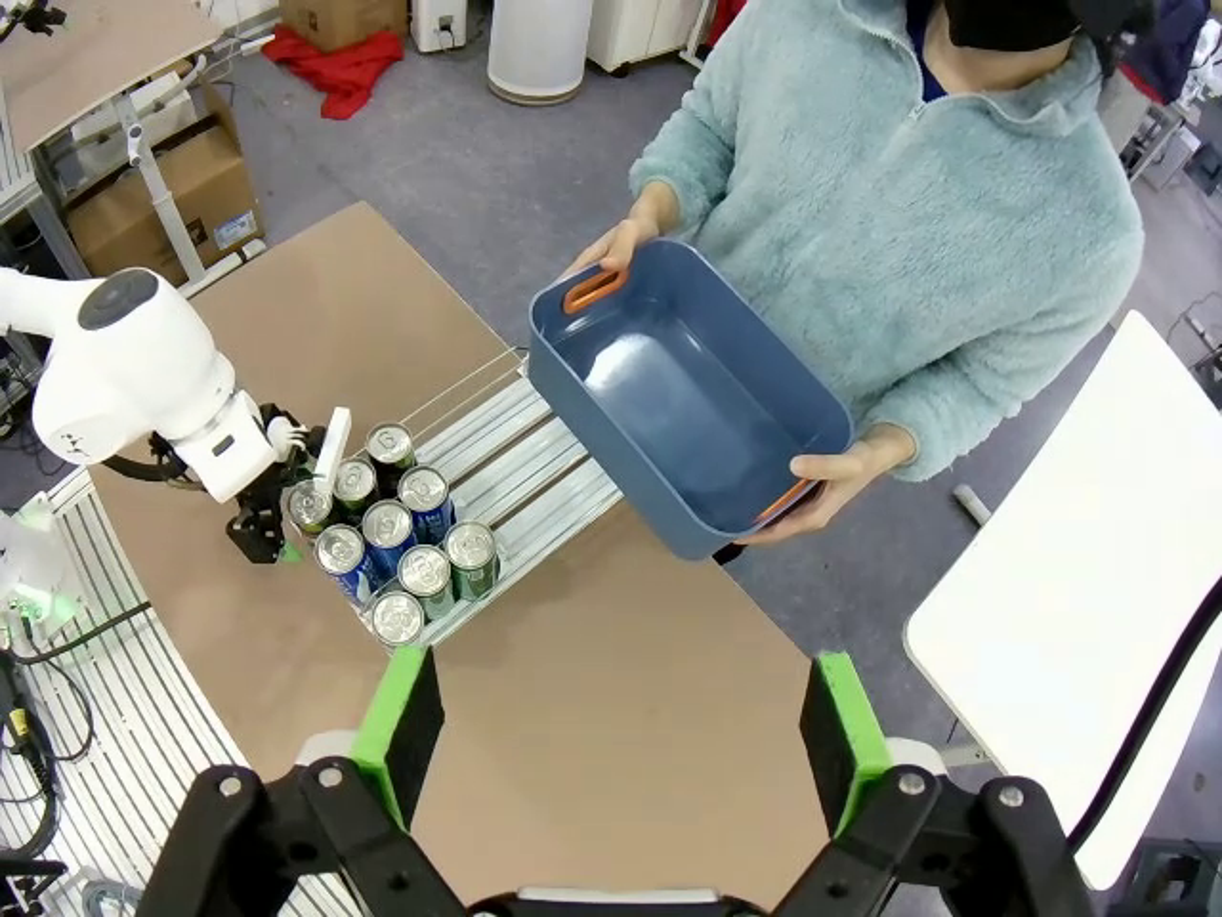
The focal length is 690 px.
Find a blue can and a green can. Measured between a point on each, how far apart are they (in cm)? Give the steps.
Blue can: pixel (388, 530), depth ≈ 66.3 cm
Green can: pixel (472, 554), depth ≈ 66.8 cm
Difference in the image plane ≈ 8.9 cm
Depth difference = 66.8 - 66.3 = 0.5 cm
Total distance = √(difference in the image plane² + depth difference²) = √(8.9² + 0.5²) = 8.9 cm
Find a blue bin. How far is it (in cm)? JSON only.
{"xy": [659, 367], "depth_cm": 71.7}
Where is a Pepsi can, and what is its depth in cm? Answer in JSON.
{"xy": [340, 554], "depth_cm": 64.4}
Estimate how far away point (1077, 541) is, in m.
0.965
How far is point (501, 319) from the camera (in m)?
2.045
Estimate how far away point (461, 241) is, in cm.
214.2
